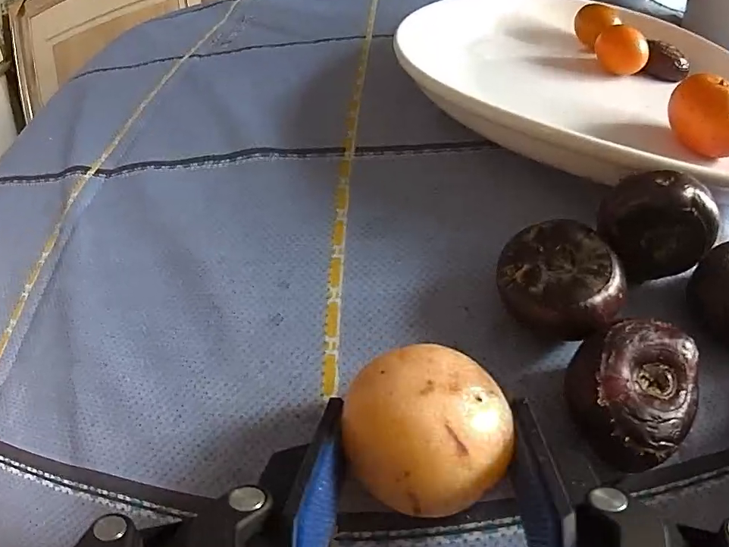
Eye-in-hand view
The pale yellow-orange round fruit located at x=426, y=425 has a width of 3.9 centimetres.
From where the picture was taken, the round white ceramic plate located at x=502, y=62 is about 26.8 centimetres away.
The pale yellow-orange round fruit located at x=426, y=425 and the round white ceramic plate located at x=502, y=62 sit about 25.1 centimetres from each other.
